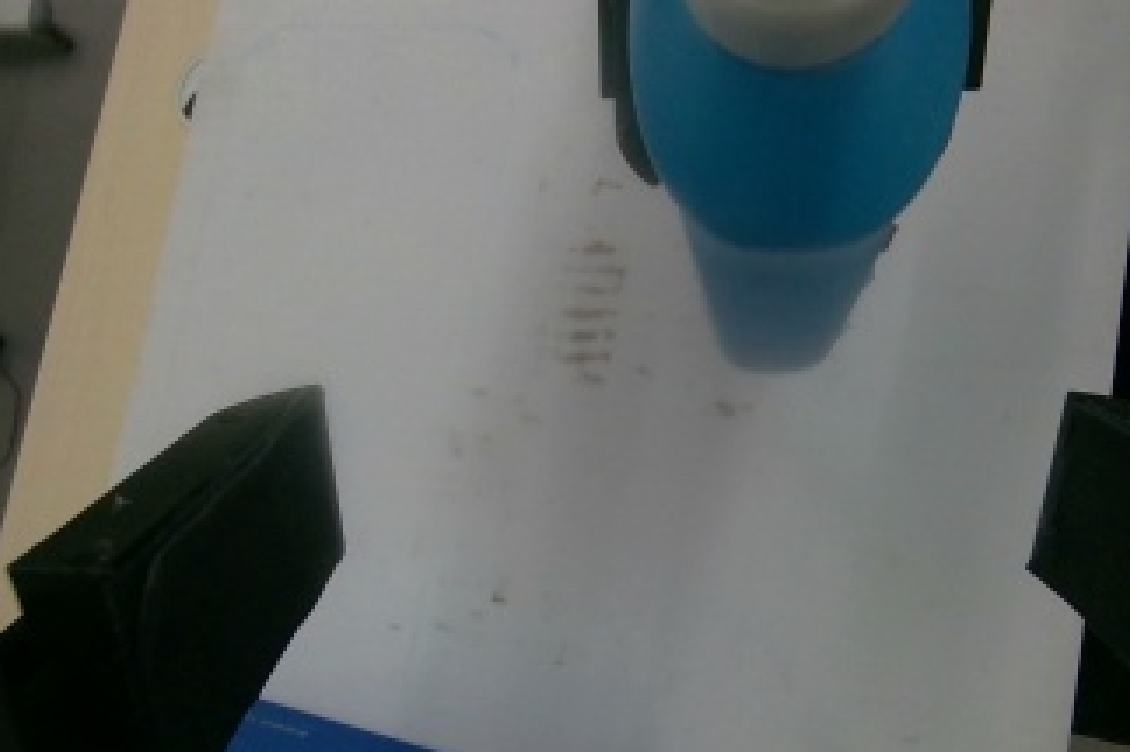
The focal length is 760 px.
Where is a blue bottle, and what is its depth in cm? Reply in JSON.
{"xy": [795, 85], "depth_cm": 10.4}
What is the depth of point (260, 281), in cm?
42.8
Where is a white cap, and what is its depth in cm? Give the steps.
Location: (792, 19)
Edges: (697, 20), (893, 20)
Span in pixels = 893 - 697 = 196 px
Physical span ≈ 2.5 cm
Distance from the camera = focal length × physical span / span in pixels = 760 × 2.5 / 196 = 9.7 cm
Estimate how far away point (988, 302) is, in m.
0.342
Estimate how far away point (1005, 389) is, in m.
0.336
